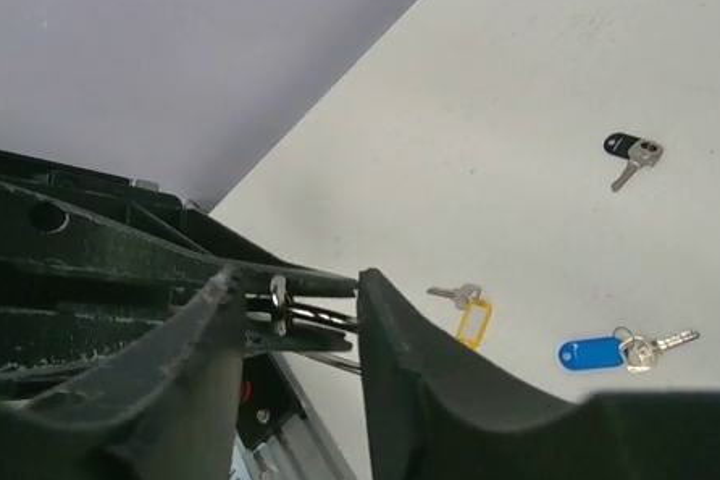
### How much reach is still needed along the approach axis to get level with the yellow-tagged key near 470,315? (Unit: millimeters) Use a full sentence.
To be level with the yellow-tagged key near 470,315, the gripper must still advance 193 millimeters.

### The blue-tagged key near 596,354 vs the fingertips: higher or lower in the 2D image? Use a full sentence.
In the 2D image, the blue-tagged key near 596,354 appears lower than the fingertips.

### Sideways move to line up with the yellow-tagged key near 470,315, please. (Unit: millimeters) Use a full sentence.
Taken left-right from the claw, the yellow-tagged key near 470,315 is located 143 millimeters right.

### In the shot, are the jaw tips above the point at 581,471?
Yes.

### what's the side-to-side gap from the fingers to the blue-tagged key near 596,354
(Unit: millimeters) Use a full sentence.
Measured sideways from the fingers, the position of the blue-tagged key near 596,354 is 217 millimeters right.

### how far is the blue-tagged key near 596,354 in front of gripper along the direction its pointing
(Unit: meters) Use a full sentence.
Looking down the gripper's axis, the fingertips are behind the blue-tagged key near 596,354 by 0.129 meters.

